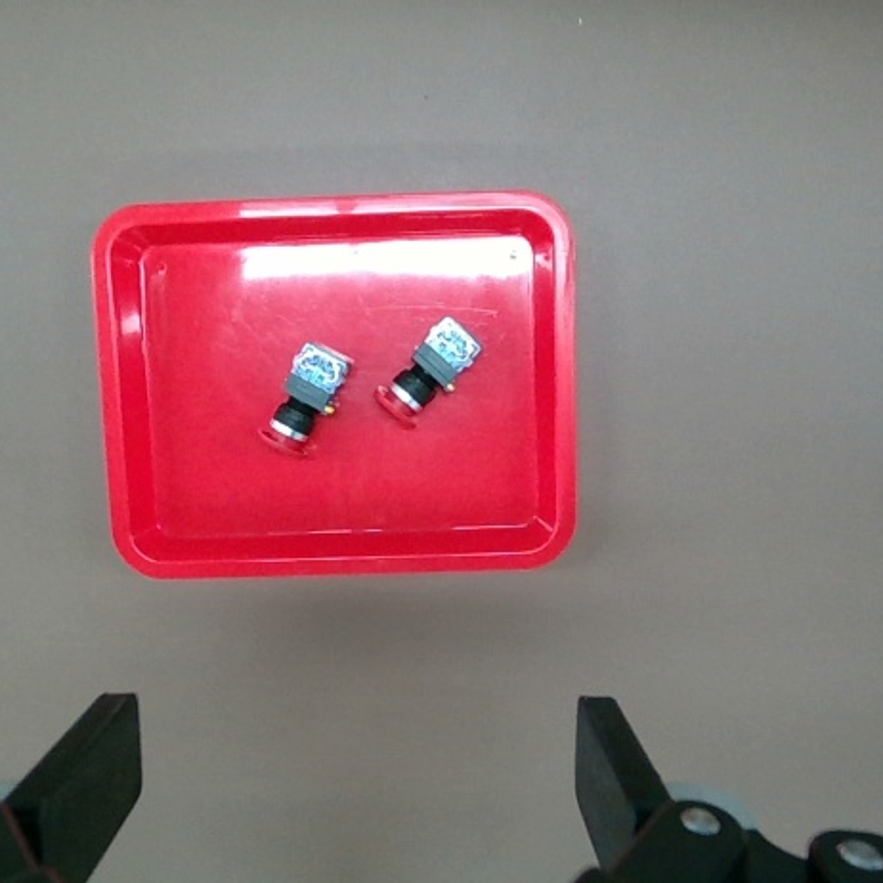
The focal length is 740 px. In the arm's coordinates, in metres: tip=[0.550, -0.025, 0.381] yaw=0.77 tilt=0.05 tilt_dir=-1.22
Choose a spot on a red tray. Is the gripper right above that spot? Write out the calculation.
Red tray: pixel (213, 291)
Where the gripper would land: (404, 447)
Error right in the picture ≈ -0.136 m
Error up in the picture ≈ 0.118 m
Picture right, in the arm's axes = (cos(yaw), sin(yaw)) = (cos(0.77), sin(0.77)) = (0.718, 0.696)
Picture up, in the arm's axes = (-sin(yaw), cos(yaw)) = (-0.696, 0.718)
Move = error right × picture right + error up × picture up = -0.136 × (0.718, 0.696) + 0.118 × (-0.696, 0.718) = (-0.180, -0.010) m
New position = tip + move = (0.550, -0.025) + (-0.180, -0.010) = (0.370, -0.035) m
Distance to move = √((-0.180)² + (-0.010)²) = 0.180 m
Lined up (within 0.02 m)? 0.180 ≥ 0.02, so no
